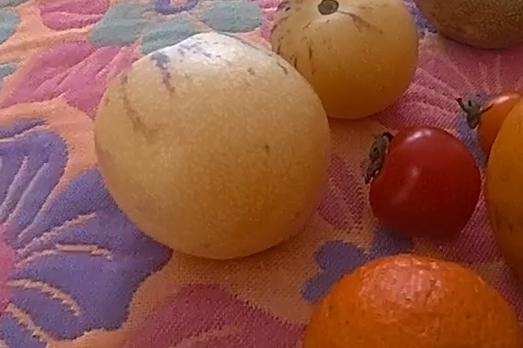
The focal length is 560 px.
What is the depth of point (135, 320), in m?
0.125
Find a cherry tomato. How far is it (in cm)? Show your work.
Position in the image: (421, 172)
Edge pixels: (424, 128), (424, 237)
Span in pixels = 237 − 128 = 109 px
Physical span ≈ 2.6 cm
Distance from the camera = focal length × physical span / span in pixels = 560 × 2.6 / 109 = 13.4 cm
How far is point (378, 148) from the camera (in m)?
0.133
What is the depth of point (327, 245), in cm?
13.8
